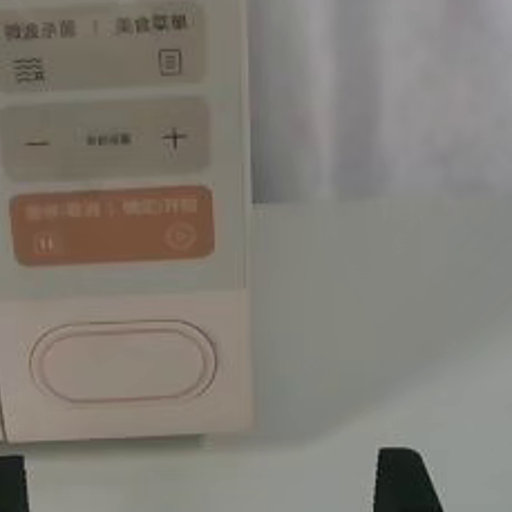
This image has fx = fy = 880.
At full length, the button seen at (95,361) measures close to two inches.
